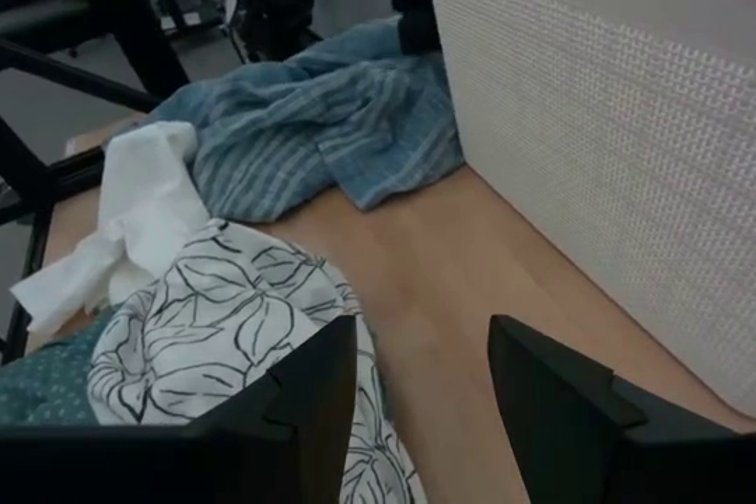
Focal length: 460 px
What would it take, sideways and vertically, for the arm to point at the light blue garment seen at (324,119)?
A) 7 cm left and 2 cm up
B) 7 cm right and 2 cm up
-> A
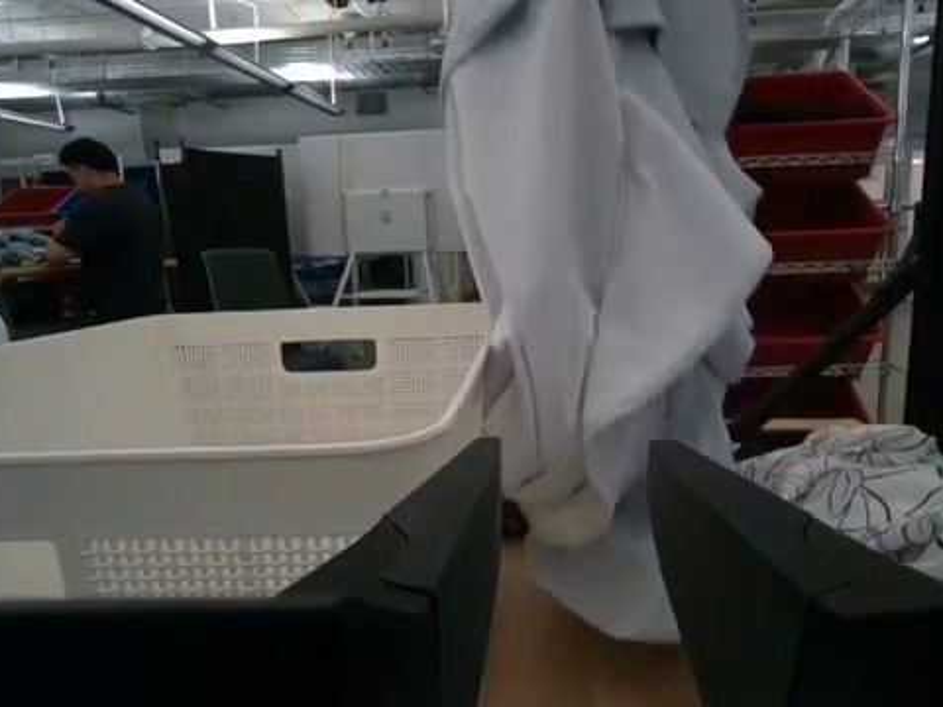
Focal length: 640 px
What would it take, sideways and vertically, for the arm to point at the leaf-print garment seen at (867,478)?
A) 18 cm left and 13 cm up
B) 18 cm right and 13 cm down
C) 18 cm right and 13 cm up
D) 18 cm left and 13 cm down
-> B
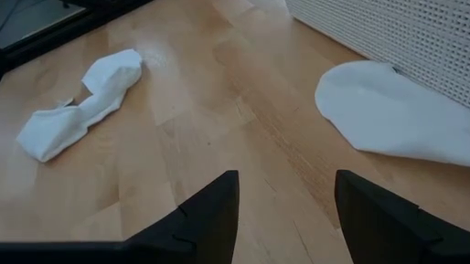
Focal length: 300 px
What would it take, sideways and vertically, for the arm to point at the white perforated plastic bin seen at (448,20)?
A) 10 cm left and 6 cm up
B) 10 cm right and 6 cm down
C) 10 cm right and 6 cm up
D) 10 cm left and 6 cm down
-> C
